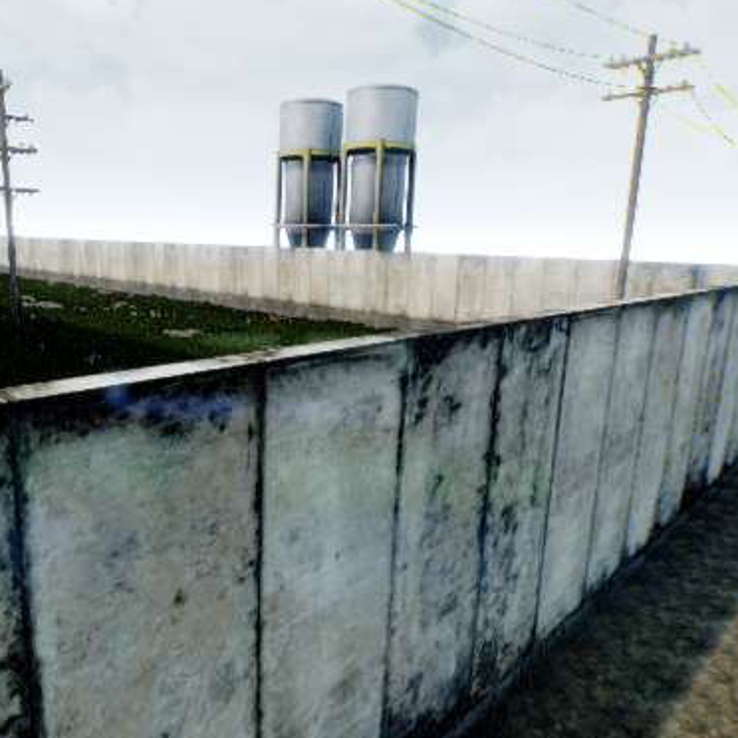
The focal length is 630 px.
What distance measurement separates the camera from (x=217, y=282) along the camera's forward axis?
37.5m

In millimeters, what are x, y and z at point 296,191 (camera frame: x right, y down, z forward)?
(-4910, -11529, 40942)

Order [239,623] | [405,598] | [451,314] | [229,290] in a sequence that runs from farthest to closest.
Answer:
[229,290] > [451,314] > [405,598] > [239,623]

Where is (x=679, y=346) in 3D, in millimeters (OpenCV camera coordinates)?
(3895, -294, 8817)

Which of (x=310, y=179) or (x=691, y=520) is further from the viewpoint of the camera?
(x=310, y=179)

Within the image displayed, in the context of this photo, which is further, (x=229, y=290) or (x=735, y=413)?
(x=229, y=290)

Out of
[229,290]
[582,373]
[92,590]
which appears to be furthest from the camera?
[229,290]

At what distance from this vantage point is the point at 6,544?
7.31 feet

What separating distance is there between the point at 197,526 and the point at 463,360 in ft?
7.80

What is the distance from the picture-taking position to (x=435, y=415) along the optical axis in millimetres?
4472

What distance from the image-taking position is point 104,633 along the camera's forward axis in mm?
2633

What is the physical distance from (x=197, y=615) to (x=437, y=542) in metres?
2.19

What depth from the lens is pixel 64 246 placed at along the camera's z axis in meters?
49.4

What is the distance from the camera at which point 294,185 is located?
40.9 m

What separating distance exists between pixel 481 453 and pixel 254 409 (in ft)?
8.05

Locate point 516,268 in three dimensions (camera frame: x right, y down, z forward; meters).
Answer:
(5.53, -3.90, 25.79)

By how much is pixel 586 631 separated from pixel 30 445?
723 cm

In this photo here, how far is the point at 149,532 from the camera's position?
274 cm

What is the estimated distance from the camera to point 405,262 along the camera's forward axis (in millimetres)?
28938

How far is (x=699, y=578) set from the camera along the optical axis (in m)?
9.31

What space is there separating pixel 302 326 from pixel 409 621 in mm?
25294

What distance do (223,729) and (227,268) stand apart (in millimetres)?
35185

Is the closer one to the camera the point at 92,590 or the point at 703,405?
the point at 92,590
